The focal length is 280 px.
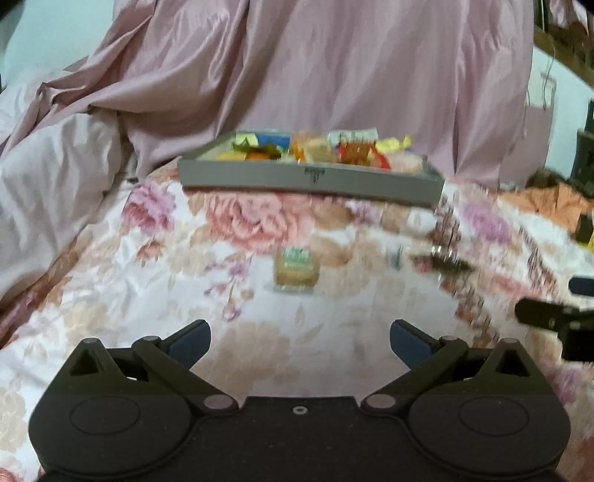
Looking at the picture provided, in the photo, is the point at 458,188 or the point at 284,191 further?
the point at 458,188

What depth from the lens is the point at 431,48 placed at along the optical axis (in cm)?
46.1

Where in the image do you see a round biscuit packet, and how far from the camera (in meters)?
(296,267), 0.289 meters

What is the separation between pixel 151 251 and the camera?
1.081 feet

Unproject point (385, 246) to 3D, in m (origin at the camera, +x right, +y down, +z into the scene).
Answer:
(0.111, -0.011, 0.349)

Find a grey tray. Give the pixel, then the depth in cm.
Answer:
[312, 179], 32.5 cm

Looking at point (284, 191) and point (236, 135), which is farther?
point (236, 135)

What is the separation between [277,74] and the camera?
1.806 ft

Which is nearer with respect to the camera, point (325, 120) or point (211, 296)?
point (211, 296)

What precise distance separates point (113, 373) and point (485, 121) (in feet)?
2.67

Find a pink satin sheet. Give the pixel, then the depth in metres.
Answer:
[334, 73], 0.527 metres

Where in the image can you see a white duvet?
(48,177)

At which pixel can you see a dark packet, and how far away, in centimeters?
(444,261), 33.1 centimeters

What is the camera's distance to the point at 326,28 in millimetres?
483

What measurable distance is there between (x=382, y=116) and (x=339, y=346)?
1.842 feet

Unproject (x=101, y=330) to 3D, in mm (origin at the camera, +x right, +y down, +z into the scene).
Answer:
(-192, 73, 210)

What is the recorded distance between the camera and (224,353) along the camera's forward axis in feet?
0.74

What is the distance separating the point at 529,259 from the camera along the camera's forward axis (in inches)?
12.37

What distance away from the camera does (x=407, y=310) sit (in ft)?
0.91

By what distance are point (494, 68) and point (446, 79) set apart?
145mm

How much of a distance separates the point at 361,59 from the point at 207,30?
0.33 m

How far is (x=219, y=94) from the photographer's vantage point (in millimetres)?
478
